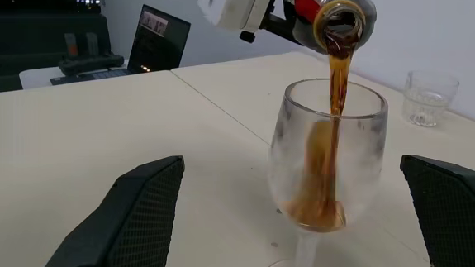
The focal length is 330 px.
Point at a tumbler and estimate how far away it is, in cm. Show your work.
Position in the image: (429, 97)
Edge pixels: (403, 93), (449, 104)
Apparent span = sqrt((449 - 403)^2 + (104 - 93)^2) = 47 px
True span ≈ 7.6 cm
Distance from the camera = focal length * true span / apparent span = 330 * 7.6 / 47 = 53.4 cm
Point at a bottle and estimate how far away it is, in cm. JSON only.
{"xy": [328, 9], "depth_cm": 18.0}
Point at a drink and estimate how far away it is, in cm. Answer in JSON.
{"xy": [333, 93], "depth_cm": 19.7}
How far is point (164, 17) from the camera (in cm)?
91.8
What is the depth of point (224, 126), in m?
0.492
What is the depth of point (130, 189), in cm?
7.2
